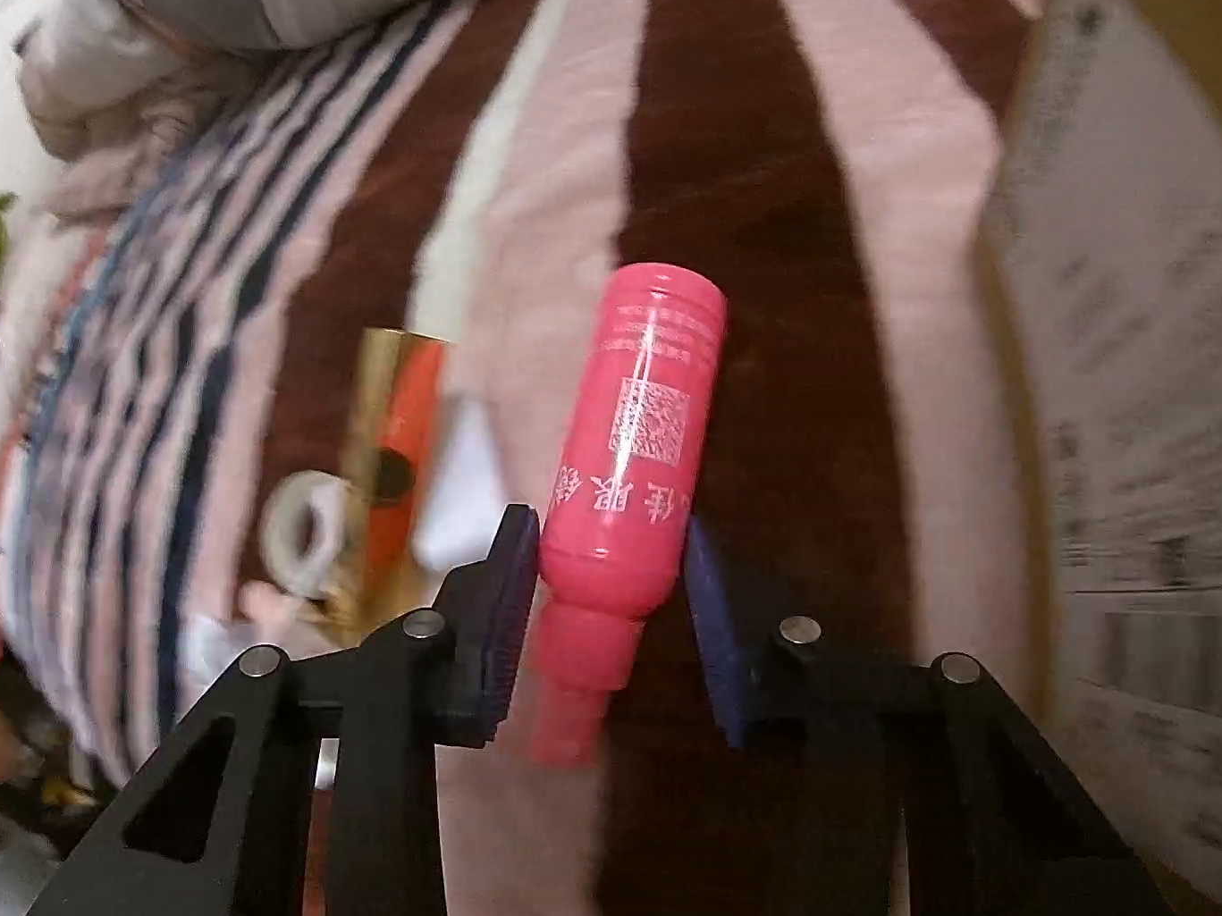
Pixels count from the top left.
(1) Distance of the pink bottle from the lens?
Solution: ~112 millimetres.
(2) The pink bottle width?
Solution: ~30 millimetres.
